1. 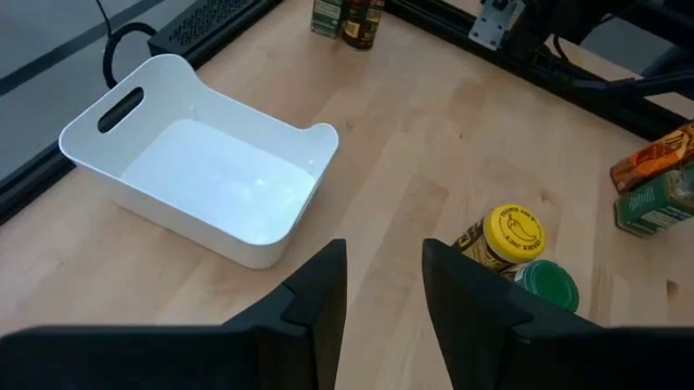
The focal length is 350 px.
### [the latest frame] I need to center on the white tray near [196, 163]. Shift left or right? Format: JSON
{"result": "left"}

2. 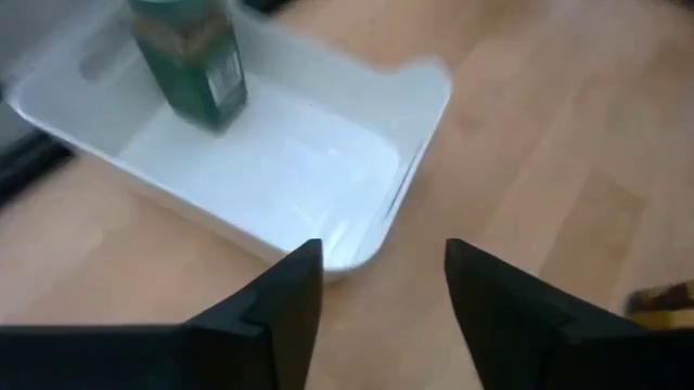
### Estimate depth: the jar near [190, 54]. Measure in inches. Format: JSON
{"result_in": 7.7}

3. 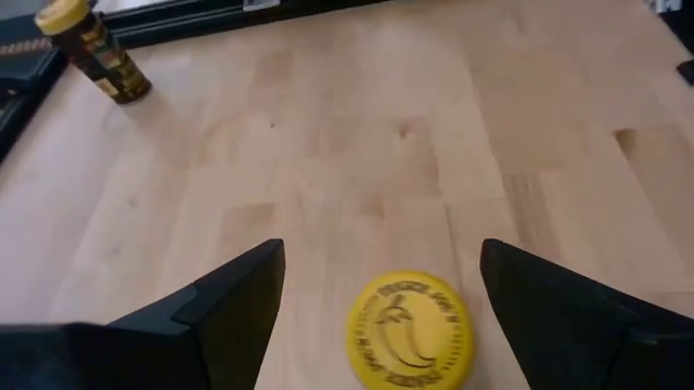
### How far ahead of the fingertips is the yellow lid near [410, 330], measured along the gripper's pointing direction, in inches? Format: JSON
{"result_in": 0.3}

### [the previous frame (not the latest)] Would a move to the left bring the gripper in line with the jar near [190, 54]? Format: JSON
{"result": true}

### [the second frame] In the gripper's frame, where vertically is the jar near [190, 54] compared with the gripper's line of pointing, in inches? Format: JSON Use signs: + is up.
{"up_in": 2.5}

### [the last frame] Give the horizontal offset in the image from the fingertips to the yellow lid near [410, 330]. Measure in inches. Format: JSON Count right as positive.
{"right_in": 0.5}

